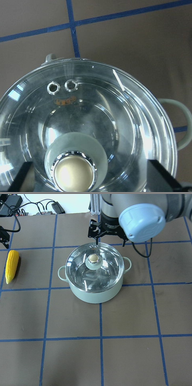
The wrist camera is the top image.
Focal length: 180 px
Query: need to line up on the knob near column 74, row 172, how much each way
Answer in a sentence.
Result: To aim the arm at the knob near column 74, row 172, jog it 1.3 cm left and 1.3 cm down.
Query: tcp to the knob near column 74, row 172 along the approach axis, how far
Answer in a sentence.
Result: The axial distance from the jaws to the knob near column 74, row 172 is 1.1 cm.
